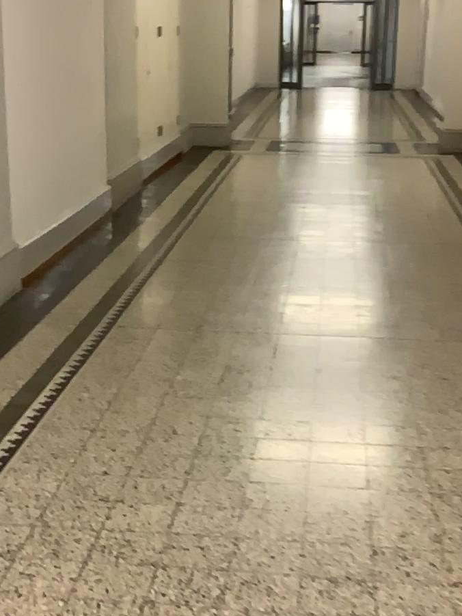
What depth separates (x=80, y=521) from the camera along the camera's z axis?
3.32 metres

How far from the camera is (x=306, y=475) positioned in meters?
3.69

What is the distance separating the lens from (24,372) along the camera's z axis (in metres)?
4.69

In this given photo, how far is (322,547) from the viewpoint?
3183 mm

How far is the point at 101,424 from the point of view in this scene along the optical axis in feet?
13.5
